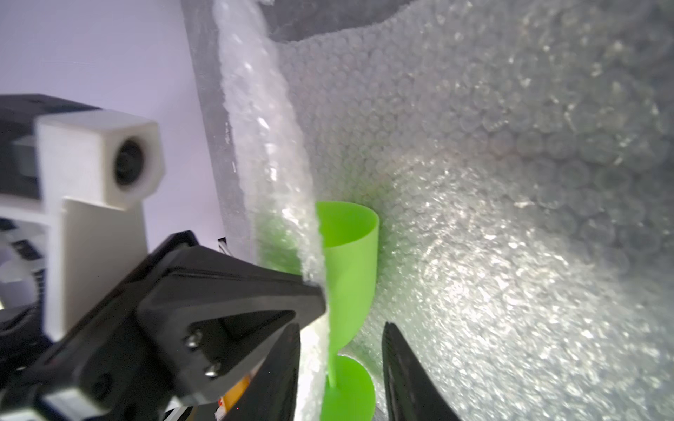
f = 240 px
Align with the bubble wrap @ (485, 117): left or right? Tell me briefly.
My answer: right.
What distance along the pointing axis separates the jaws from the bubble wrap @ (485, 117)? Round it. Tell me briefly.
Roughly 2 inches ahead of the tips.
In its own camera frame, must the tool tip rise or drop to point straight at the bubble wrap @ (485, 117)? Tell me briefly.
Up from the camera's view.
